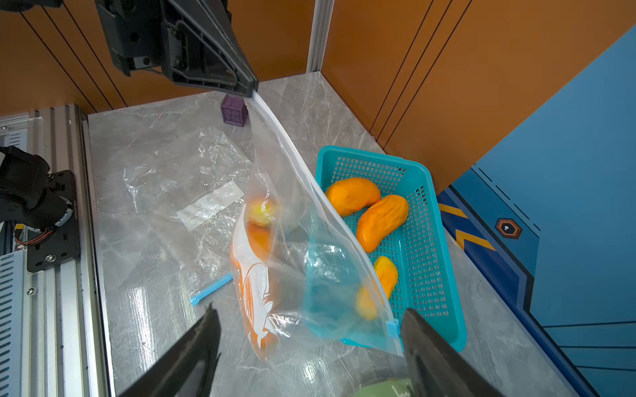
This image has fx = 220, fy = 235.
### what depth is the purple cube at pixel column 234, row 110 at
Relative to the camera, the purple cube at pixel column 234, row 110 sits at a depth of 589 millimeters.

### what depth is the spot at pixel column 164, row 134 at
Relative to the camera, the spot at pixel column 164, row 134 sits at a depth of 578 millimeters.

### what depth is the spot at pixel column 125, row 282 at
Relative to the camera, the spot at pixel column 125, row 282 sits at a depth of 405 millimeters.

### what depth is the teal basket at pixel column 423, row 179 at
Relative to the camera, the teal basket at pixel column 423, row 179 sits at a depth of 506 millimeters.

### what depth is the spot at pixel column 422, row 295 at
Relative to the camera, the spot at pixel column 422, row 295 sits at a depth of 434 millimeters.

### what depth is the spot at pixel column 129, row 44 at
Relative to the camera, the spot at pixel column 129, row 44 sits at a depth of 164 millimeters.

